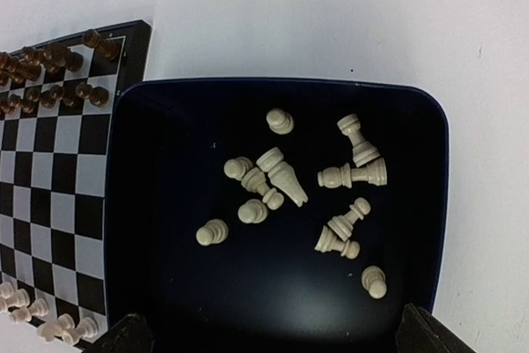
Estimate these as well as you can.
The gripper should point straight at the board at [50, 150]. How far must it move in each in-plane direction?
The move is 19.2 cm left and 0.7 cm up.
Fingertips to the dark blue tray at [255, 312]: how far?
The fingertips are 11.9 cm from the dark blue tray.
Given the gripper's current pointing direction, how far ahead of the fingertips is the board?
Approx. 14.9 cm.
